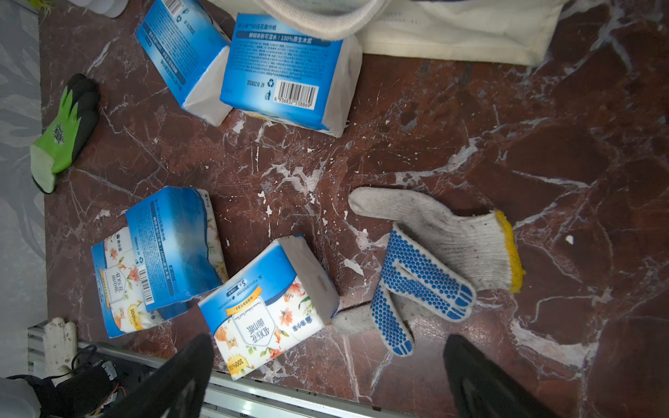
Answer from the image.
In standard image pixel coordinates, would the check x(the white-and-blue dotted glove) > x(the floral pack @ x=272, y=307) pass? Format: JSON -> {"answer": "yes"}
Which edge should a side-to-side scan start from, left or right, if the barcode pack @ x=285, y=72 is meant to come after the white-and-blue dotted glove? Format: JSON -> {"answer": "right"}
Were the floral pack @ x=272, y=307 dragged directly away from the gripper, would it drift left or right in this view? Format: JSON -> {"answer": "left"}
In a y-up frame laid over the photo, is the y component of the offset vector from the white-and-blue dotted glove toward the barcode pack @ x=285, y=72 negative or positive? Format: JSON -> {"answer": "positive"}
